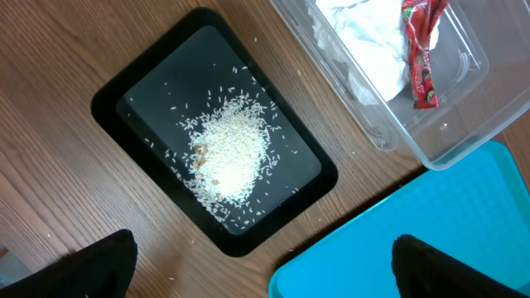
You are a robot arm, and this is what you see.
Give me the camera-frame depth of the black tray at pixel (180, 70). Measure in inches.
13.5
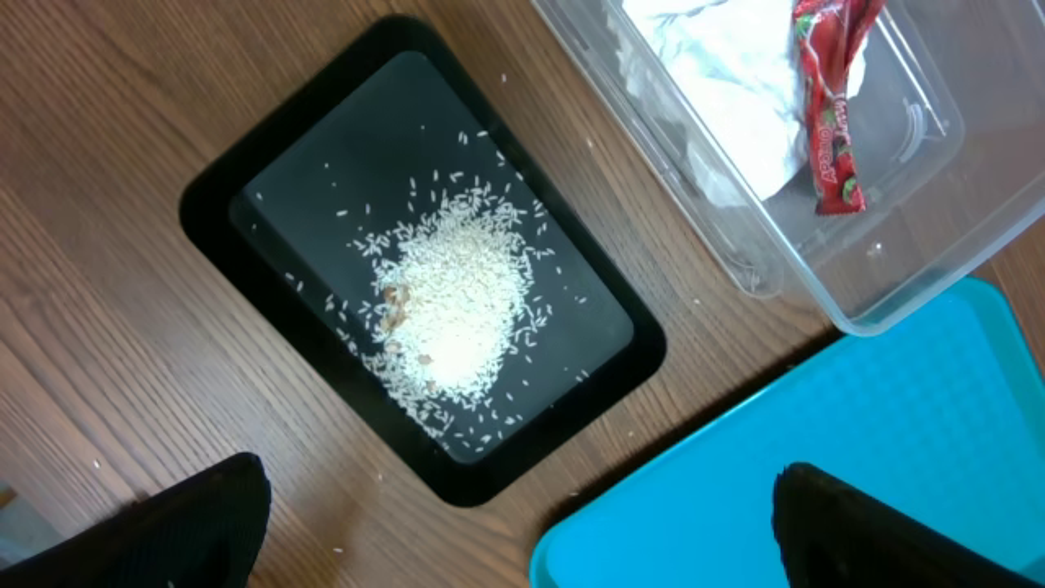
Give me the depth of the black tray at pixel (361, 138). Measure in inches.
13.5
